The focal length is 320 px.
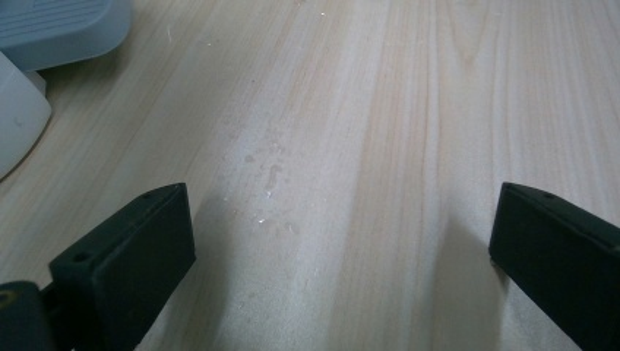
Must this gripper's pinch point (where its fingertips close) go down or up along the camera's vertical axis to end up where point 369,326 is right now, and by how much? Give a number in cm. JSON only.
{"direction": "down", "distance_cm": 3.6}

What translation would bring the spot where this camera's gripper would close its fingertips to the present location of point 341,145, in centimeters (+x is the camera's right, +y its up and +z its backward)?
(0.2, 1.9, -0.5)

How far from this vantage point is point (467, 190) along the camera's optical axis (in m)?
0.11

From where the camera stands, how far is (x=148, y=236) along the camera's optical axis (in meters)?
0.07

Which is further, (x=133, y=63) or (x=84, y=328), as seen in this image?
(x=133, y=63)

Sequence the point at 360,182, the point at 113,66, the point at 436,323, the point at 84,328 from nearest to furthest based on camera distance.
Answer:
the point at 84,328
the point at 436,323
the point at 360,182
the point at 113,66

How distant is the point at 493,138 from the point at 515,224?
0.184ft

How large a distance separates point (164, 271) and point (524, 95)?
0.15m

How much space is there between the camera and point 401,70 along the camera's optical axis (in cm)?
13.6

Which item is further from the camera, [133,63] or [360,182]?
[133,63]

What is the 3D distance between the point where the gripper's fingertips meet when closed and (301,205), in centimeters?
1.4

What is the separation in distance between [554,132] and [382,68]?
0.07 metres

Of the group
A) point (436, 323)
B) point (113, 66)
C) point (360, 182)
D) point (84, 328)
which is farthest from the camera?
point (113, 66)

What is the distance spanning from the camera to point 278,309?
0.09 meters

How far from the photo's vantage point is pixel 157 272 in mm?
70

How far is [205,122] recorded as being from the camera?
0.12 metres

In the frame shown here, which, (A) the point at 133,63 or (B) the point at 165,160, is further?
(A) the point at 133,63

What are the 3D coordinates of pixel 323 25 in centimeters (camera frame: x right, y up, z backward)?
(0.6, 7.0, -14.8)

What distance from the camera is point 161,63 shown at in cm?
13.6

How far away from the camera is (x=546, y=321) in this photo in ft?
0.30

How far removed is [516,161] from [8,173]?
183 mm

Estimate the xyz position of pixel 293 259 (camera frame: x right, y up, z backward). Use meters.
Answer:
(-0.005, -0.026, -0.100)

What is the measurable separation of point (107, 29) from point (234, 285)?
0.10m

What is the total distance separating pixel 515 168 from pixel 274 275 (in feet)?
0.31

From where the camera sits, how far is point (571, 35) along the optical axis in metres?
0.15

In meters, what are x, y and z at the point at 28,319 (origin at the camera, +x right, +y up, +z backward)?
(-0.040, -0.021, -0.045)

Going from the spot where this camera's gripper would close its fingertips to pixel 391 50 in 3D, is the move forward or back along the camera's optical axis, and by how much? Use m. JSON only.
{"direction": "forward", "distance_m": 0.028}
